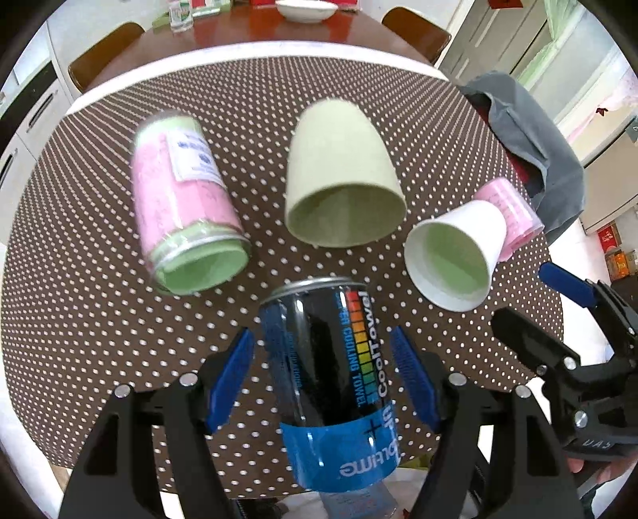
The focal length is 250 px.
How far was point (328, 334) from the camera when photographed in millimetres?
93

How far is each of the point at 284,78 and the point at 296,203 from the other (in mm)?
243

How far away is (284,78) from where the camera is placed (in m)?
0.254

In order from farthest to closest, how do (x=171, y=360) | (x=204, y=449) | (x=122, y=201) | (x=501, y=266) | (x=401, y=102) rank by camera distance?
(x=401, y=102), (x=501, y=266), (x=122, y=201), (x=171, y=360), (x=204, y=449)

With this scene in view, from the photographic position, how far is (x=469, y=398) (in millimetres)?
62

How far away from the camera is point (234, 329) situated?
0.516 feet

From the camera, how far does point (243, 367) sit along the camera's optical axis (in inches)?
3.84

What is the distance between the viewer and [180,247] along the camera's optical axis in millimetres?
116

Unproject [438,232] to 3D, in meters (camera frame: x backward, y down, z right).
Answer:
(-0.174, -0.027, 0.091)

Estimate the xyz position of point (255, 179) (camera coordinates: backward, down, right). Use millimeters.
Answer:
(-196, -75, -56)

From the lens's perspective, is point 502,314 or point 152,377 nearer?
point 502,314

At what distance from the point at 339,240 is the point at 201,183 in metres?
0.108

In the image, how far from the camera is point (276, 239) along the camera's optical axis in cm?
18.3

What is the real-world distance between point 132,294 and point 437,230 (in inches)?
9.55

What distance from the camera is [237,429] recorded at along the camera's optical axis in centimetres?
13.4

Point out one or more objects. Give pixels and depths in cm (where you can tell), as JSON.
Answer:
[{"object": "dotted table", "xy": [99, 319]}, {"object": "white cup", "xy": [455, 255], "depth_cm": 17.9}, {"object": "olive cup", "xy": [342, 175], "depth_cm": 12.8}]

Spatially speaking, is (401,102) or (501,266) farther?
(401,102)

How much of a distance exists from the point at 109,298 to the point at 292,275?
155 millimetres
